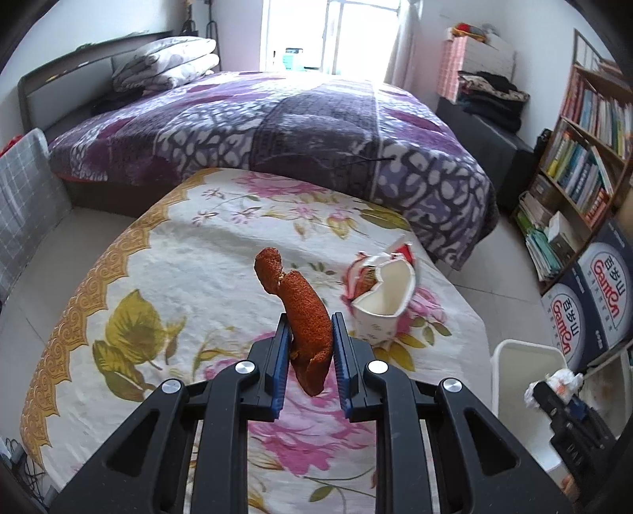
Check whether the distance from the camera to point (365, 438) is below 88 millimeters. no
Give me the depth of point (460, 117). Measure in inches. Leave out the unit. 51.5
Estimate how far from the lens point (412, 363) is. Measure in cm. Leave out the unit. 24.6
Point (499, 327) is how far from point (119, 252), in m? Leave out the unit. 0.959
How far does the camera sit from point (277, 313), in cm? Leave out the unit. 27.8
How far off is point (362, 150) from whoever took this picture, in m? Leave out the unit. 0.439
